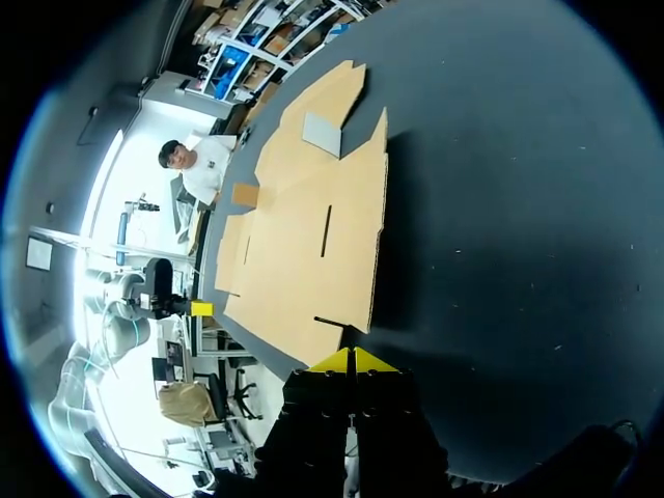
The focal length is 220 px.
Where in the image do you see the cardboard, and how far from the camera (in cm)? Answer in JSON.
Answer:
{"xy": [305, 234], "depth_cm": 19.7}

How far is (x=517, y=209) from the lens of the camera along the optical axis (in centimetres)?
8.1

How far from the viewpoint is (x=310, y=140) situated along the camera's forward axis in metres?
0.158

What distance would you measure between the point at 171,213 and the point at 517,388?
134.79 inches

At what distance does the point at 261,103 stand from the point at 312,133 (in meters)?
1.999

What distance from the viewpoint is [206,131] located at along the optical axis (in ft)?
7.768

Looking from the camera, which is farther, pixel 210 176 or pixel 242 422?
pixel 242 422

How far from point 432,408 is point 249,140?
71.3 centimetres

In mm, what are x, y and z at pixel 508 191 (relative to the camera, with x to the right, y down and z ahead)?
(81, -38, 84)

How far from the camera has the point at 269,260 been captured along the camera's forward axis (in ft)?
0.807

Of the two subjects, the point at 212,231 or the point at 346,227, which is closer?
the point at 346,227

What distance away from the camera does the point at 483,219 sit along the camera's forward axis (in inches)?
3.67

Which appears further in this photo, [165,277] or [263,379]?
[263,379]

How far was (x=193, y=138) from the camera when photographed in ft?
6.888

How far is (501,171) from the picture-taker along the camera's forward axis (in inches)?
3.42

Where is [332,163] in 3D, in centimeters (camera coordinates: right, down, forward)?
(-1.5, -9.6, 18.9)

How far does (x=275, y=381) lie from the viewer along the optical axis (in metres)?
1.638

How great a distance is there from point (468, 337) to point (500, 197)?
72mm
